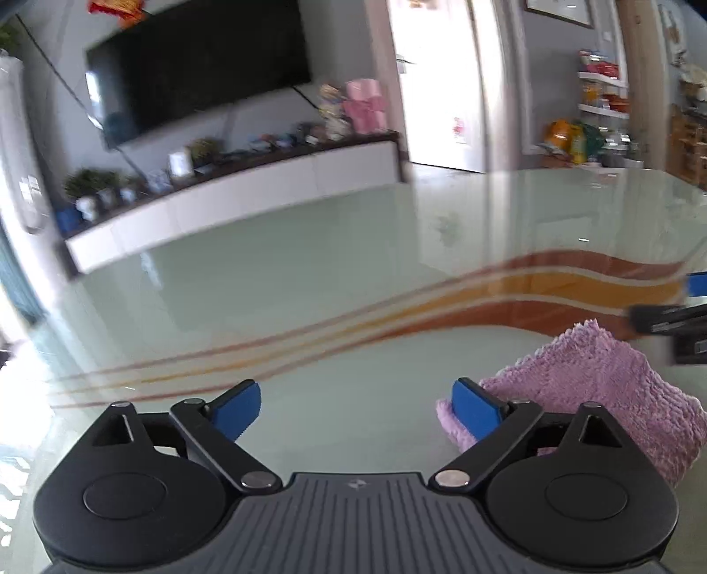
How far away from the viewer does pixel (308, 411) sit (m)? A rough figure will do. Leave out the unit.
0.17
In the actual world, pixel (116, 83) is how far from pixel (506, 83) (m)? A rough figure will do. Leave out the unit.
2.23
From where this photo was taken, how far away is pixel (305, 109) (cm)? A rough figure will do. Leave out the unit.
151
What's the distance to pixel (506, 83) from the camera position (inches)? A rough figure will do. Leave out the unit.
60
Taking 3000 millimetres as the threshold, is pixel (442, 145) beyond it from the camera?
Nope
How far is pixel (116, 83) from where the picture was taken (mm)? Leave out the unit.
1098
